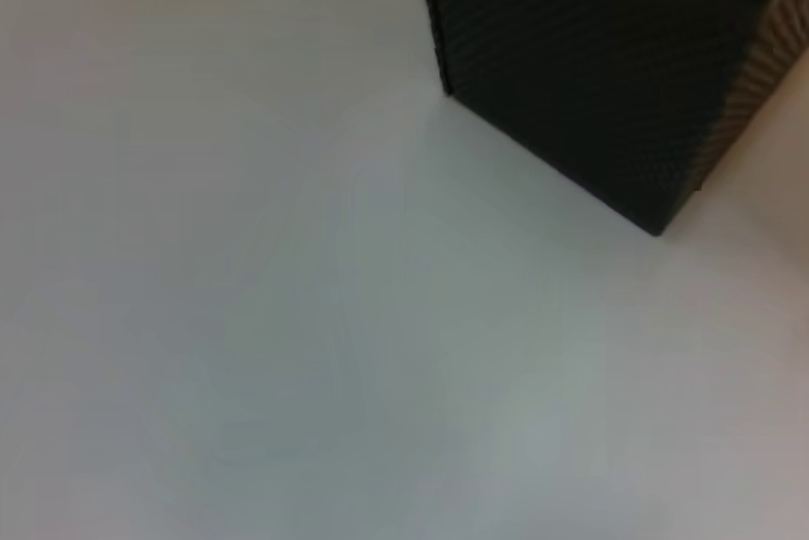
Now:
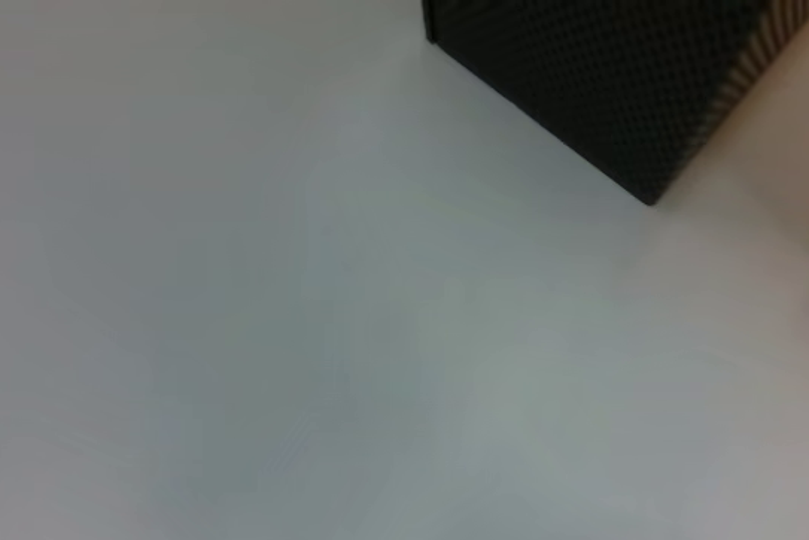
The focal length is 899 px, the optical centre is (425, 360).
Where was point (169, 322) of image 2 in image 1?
[217, 359]
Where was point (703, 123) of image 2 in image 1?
[695, 167]
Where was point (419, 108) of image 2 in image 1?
[439, 153]
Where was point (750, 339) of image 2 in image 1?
[754, 359]
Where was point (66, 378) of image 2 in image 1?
[127, 412]
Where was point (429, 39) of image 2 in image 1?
[446, 91]
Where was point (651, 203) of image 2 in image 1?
[657, 234]
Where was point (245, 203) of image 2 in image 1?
[283, 247]
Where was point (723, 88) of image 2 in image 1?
[708, 138]
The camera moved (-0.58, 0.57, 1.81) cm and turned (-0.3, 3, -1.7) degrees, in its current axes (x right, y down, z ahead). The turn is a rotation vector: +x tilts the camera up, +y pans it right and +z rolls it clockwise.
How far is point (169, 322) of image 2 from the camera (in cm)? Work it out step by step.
In image 1: (217, 359)
Lens distortion: small
Corrected for the turn = (217, 359) rotated by (0.3, -3, 1.7) degrees = (167, 347)
Parallax in y = 347 − 322 = 25 px
Pixels from centre = 347 − 360 = -13 px
Depth = (focal length × move down − pixels from centre × move ahead) ÷ parallax = (899 × 0.57 − (-13) × 1.81) ÷ 25 = (512.43 − (-23.53)) ÷ 25 = 535.96 ÷ 25 = 21.4 cm
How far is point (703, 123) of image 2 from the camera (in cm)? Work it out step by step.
In image 1: (695, 167)
Lens distortion: small
Corrected for the turn = (695, 167) rotated by (0.3, -3, 1.7) degrees = (650, 172)
Parallax in x = 650 − 703 = -53 px
Pixels from centre = 650 − 425 = 225 px
Depth = (focal length × move right − pixels from centre × move ahead) ÷ parallax = (899 × (-0.58) − 225 × 1.81) ÷ (-53) = (-521.42 − 407.25) ÷ (-53) = -928.67 ÷ (-53) = 17.5 cm
